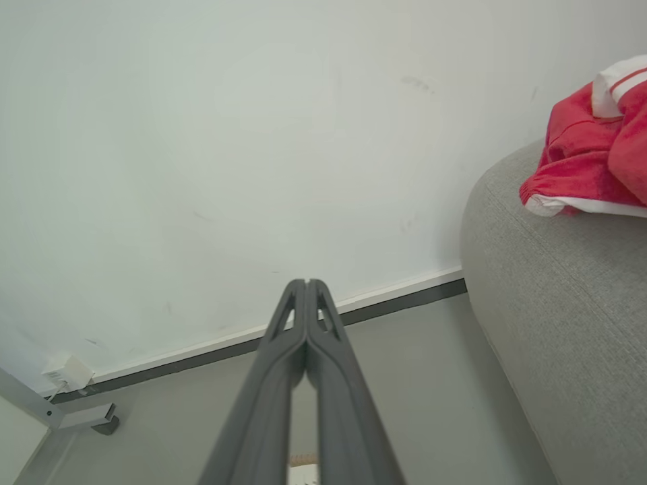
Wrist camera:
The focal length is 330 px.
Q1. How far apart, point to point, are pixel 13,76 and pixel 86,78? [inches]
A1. Looks like 4.7 in.

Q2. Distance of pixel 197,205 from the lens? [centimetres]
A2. It's 60.0 cm away.

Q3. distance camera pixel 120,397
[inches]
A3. That's 33.2 in.

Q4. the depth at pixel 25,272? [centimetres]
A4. Estimated at 68.1 cm.

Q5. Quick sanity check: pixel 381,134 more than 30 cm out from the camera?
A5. Yes

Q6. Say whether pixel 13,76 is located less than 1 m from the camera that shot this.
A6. Yes

